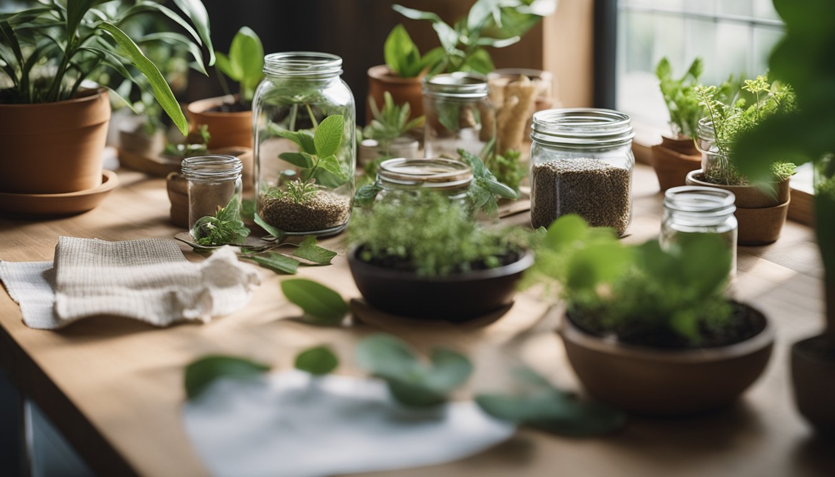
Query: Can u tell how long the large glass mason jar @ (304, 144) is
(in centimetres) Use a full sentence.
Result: The length of the large glass mason jar @ (304, 144) is about 19.9 centimetres.
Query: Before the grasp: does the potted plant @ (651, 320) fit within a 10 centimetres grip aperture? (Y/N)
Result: N
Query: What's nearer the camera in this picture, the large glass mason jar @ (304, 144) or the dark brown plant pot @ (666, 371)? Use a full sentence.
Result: The large glass mason jar @ (304, 144) and the dark brown plant pot @ (666, 371) differ in depth, and the closer of them is the dark brown plant pot.
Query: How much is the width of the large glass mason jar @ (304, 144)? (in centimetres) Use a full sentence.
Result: The true width of the large glass mason jar @ (304, 144) is 10.8 centimetres.
